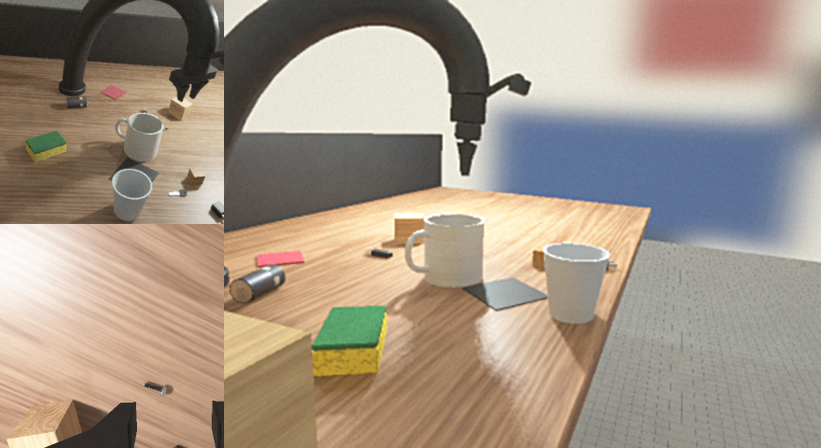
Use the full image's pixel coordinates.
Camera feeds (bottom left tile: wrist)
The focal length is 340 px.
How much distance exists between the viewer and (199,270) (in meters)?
0.277

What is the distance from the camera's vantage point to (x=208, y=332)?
11.51 inches

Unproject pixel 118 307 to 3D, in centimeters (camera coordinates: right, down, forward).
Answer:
(0.6, -2.5, 29.8)

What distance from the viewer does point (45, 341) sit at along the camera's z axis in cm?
31.9

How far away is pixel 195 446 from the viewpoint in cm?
33.0

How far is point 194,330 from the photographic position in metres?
0.294

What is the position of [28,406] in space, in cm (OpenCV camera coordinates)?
(-7.6, 6.6, 34.2)

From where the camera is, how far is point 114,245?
0.282 metres

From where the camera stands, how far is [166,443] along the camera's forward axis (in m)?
0.334

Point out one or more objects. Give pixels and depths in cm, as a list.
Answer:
- bolt [156, 388]: 31.0 cm
- block [44, 427]: 29.5 cm

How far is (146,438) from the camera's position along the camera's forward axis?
1.098 feet
